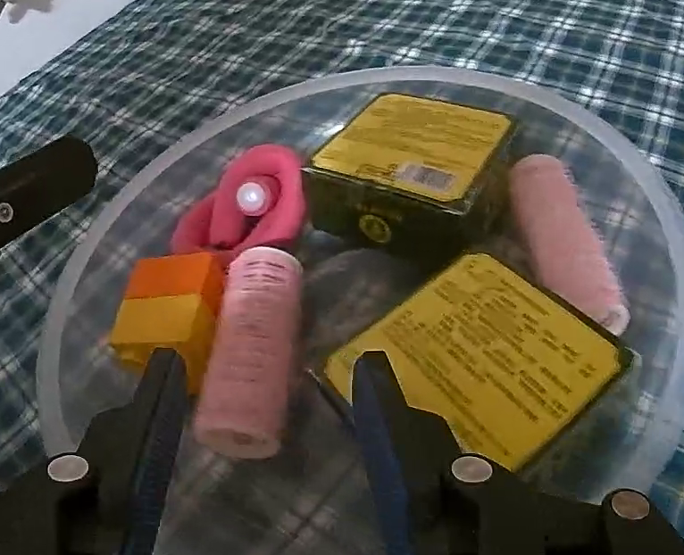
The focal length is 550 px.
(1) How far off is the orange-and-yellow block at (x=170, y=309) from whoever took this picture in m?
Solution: Roughly 0.177 meters.
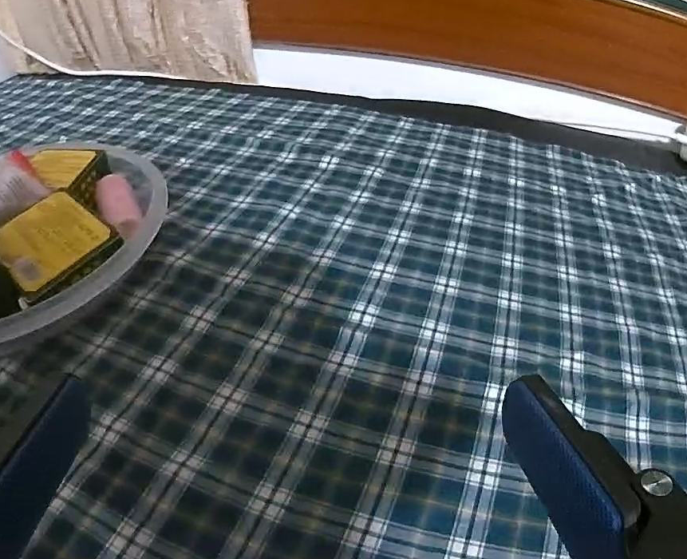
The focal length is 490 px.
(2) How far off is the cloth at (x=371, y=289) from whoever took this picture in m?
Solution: Roughly 0.282 meters.
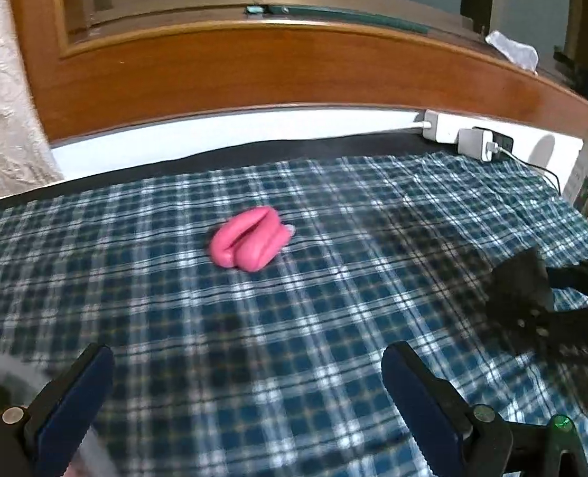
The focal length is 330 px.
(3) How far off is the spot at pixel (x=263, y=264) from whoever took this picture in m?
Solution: Roughly 0.228 meters.
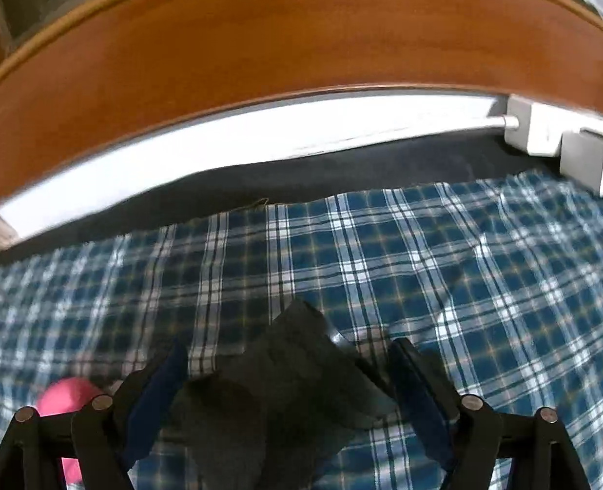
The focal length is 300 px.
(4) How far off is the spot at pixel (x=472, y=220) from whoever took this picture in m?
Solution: Roughly 0.173 meters.
